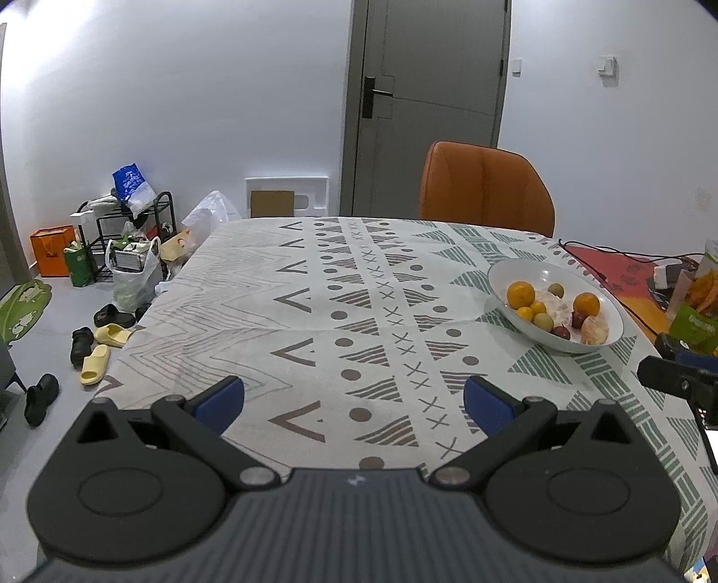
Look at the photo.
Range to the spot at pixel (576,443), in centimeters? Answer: around 6.2 cm
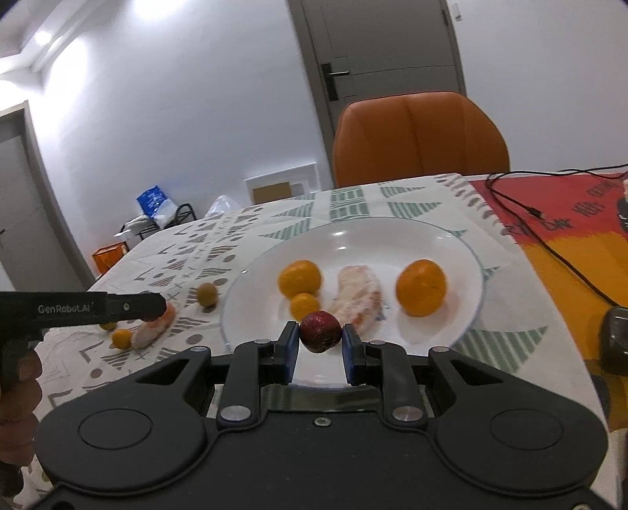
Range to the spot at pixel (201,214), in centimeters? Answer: around 194.9 cm
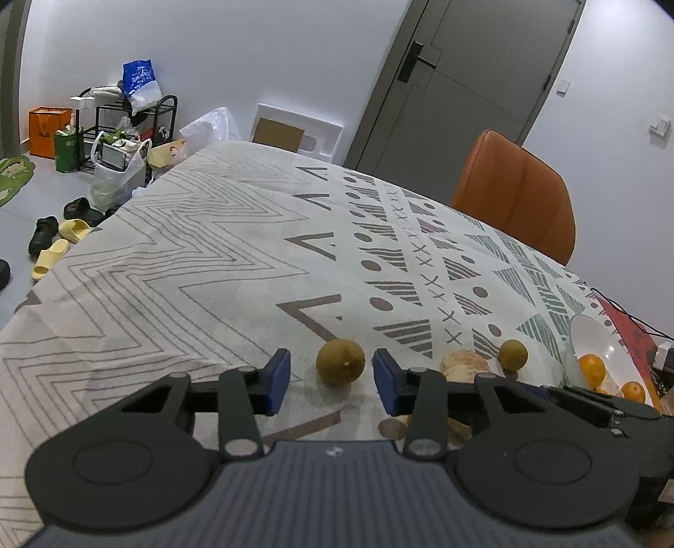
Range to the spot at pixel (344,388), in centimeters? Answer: around 17.5 cm
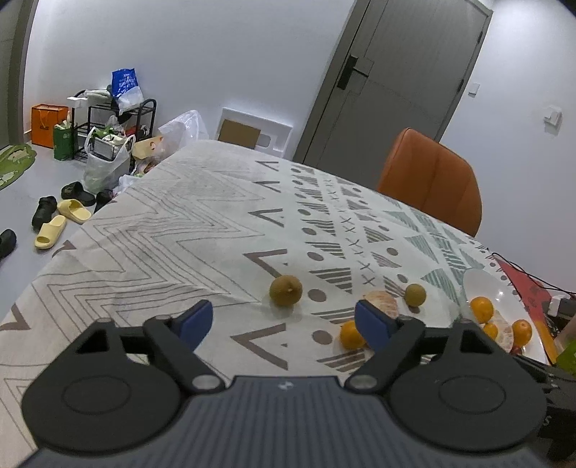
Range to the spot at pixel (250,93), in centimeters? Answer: around 147.1 cm
